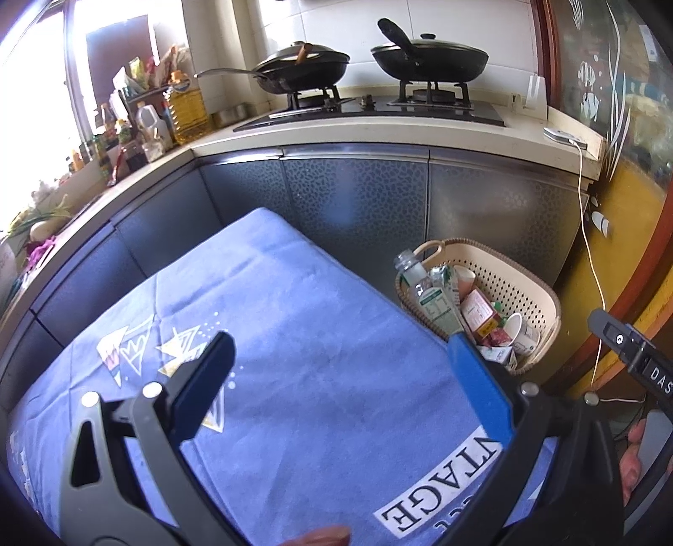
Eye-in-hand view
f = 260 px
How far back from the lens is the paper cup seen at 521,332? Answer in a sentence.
The paper cup seen at 521,332 appears at a camera distance of 13.3 inches.
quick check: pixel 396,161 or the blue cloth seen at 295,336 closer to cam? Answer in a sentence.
Of pixel 396,161 and the blue cloth seen at 295,336, the shallower in depth is the blue cloth seen at 295,336.
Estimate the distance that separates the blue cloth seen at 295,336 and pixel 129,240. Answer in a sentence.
Going straight from the blue cloth seen at 295,336 to pixel 129,240 covers 28.0 inches.
